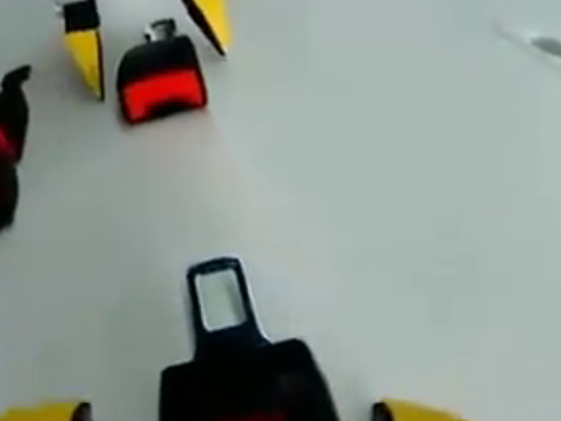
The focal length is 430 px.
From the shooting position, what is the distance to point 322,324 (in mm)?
151

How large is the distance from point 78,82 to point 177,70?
4.57 inches

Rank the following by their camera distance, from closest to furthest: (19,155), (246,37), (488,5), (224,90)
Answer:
1. (19,155)
2. (224,90)
3. (246,37)
4. (488,5)

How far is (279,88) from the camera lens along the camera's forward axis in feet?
0.848

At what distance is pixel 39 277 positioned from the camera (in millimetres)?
168

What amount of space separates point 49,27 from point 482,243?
1.500ft

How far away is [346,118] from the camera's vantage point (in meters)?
0.234

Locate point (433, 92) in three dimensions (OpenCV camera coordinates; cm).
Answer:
(9.8, -7.3, 25.2)

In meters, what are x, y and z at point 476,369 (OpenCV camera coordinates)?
(0.072, 0.055, 0.135)

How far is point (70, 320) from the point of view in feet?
0.502

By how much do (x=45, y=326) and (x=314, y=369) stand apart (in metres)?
0.111

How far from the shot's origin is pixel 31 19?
431mm

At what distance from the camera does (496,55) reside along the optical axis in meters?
0.289

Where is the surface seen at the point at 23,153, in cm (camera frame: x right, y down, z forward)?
(-15.9, -3.7, 23.2)

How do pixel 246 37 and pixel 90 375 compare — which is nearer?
pixel 90 375

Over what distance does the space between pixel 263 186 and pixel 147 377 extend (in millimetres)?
101

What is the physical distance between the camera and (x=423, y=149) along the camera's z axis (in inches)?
8.45

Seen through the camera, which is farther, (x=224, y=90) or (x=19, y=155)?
(x=224, y=90)

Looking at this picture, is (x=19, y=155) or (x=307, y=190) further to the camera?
(x=19, y=155)

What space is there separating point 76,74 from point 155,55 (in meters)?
0.103

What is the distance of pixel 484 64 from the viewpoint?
27.8 cm

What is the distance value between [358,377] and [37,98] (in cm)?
29.0

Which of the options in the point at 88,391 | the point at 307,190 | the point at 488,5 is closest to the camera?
the point at 88,391
